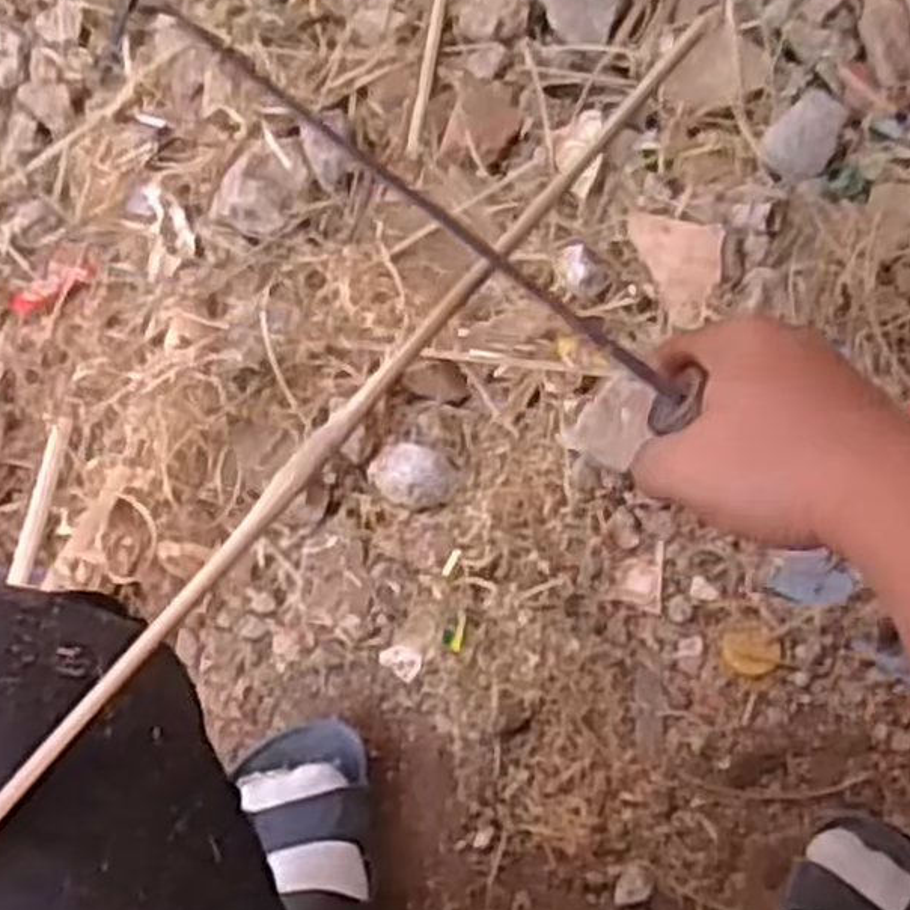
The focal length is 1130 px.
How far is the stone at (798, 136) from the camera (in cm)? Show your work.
Opposite edges: (829, 93), (778, 178)
Real size ≈ 7.7 cm
Size in pixels = √((829 − 778)² + (178 − 93)²) = 99 px
Depth = focal length × real size / size in pixels = 1130 × 7.7 / 99 = 87.9 cm
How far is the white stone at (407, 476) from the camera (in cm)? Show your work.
Opposite edges: (367, 475), (459, 476)
Real size ≈ 6.4 cm
Size in pixels = √((459 − 367)² + (476 − 475)²) = 92 px
Depth = focal length × real size / size in pixels = 1130 × 6.4 / 92 = 78.6 cm
